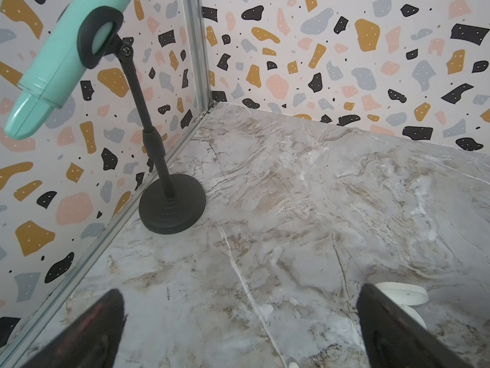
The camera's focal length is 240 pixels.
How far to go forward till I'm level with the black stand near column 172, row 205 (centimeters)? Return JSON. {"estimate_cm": 26.2}
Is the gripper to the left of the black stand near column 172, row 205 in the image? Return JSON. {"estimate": false}
